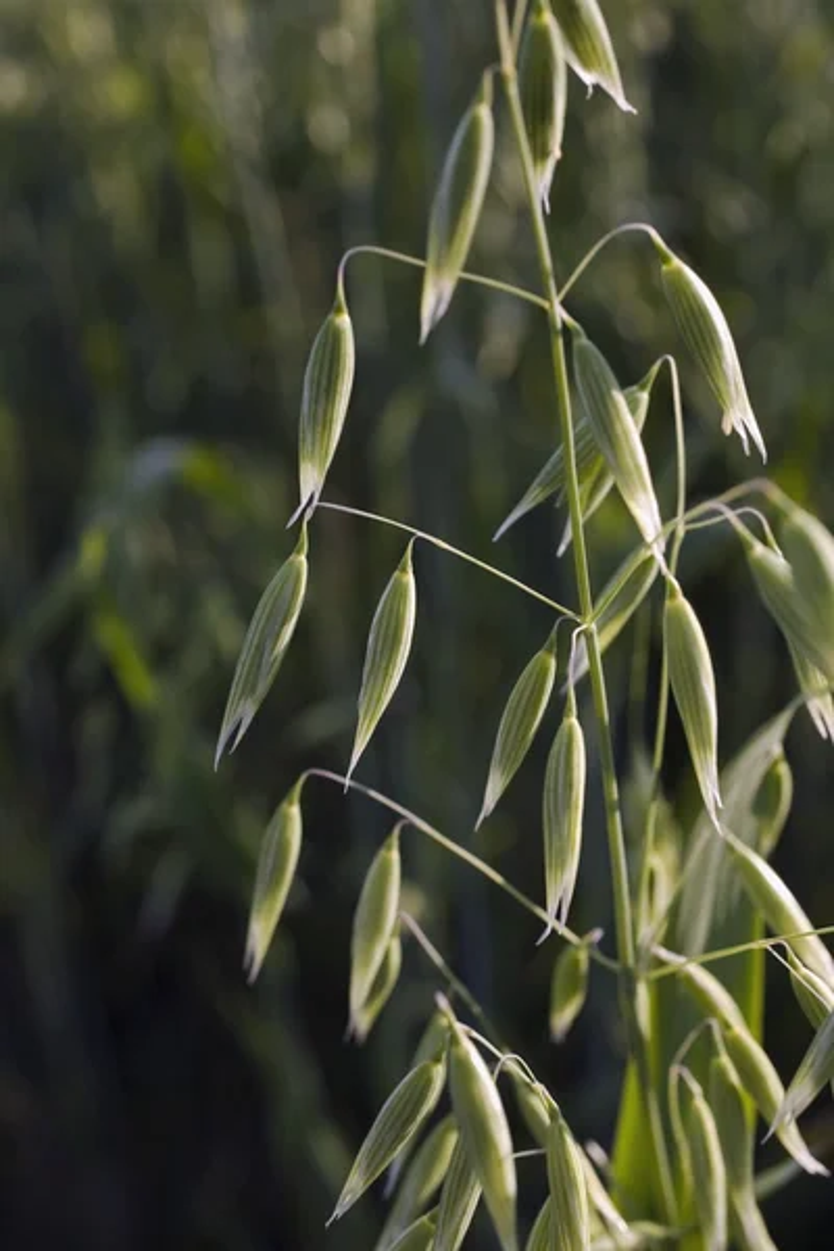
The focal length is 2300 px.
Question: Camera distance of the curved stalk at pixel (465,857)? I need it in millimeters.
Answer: 201 mm

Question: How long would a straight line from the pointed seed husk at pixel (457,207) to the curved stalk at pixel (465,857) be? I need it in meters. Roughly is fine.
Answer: 0.06 m

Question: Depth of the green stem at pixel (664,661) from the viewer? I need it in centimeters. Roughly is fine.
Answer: 21 cm

